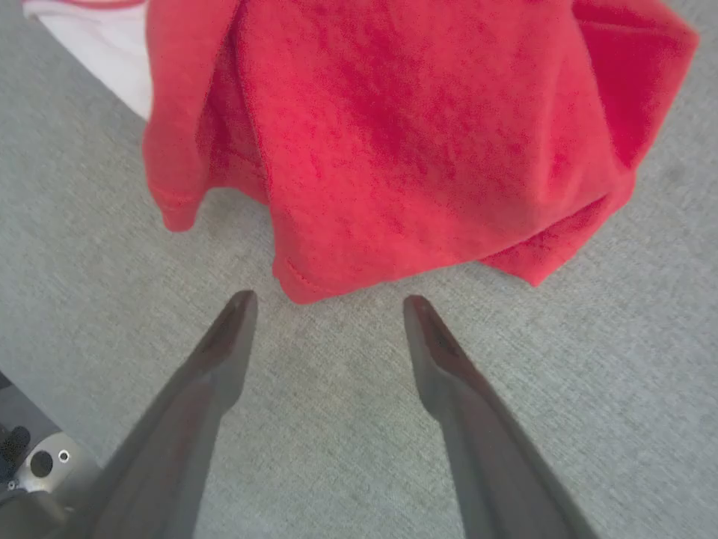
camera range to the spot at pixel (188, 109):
8.1 cm.
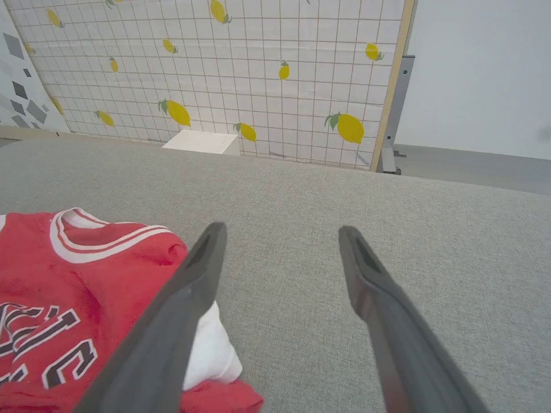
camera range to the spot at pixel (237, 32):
77.1 cm.
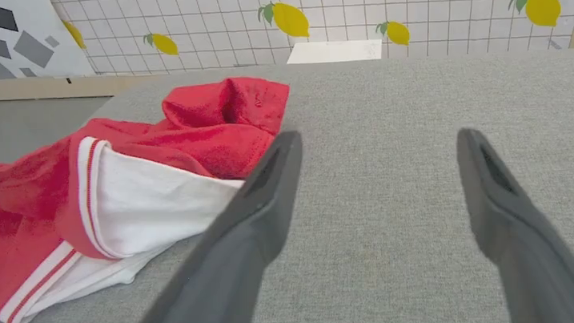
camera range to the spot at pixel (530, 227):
6.7 cm.
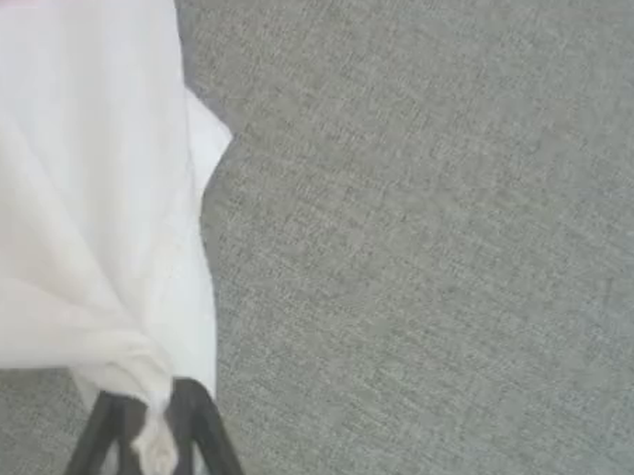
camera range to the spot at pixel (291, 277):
19.0 cm.
